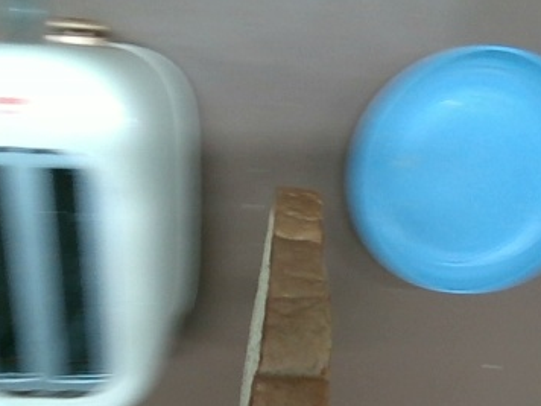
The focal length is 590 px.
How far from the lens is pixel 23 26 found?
18.04 inches

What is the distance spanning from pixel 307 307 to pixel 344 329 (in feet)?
1.23

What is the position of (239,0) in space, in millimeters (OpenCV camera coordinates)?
(-22, -147, 455)

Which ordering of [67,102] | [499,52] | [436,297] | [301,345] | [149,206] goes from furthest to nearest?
[436,297]
[499,52]
[149,206]
[67,102]
[301,345]

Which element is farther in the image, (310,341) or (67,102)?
(67,102)

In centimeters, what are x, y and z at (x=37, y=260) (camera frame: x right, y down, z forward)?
(-13.0, 3.3, 33.7)

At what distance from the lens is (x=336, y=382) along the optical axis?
529 millimetres

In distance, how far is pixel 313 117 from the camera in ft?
1.56

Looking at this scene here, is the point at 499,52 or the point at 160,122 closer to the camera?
the point at 160,122

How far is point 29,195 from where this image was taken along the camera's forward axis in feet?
1.08

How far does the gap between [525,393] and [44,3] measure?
0.53 meters

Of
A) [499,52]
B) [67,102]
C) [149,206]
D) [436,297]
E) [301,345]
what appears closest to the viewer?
[301,345]

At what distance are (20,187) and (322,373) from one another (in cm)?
24.3

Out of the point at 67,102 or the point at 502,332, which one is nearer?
the point at 67,102

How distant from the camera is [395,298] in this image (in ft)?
1.67

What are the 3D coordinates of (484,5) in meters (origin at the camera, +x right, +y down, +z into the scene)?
(0.163, -0.149, 0.455)

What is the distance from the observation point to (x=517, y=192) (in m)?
0.48

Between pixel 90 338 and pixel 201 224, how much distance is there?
164mm

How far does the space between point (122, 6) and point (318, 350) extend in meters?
0.38

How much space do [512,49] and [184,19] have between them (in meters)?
0.24

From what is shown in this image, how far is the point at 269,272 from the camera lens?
0.559ft

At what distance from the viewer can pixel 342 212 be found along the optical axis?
492 mm

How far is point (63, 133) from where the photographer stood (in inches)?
12.33
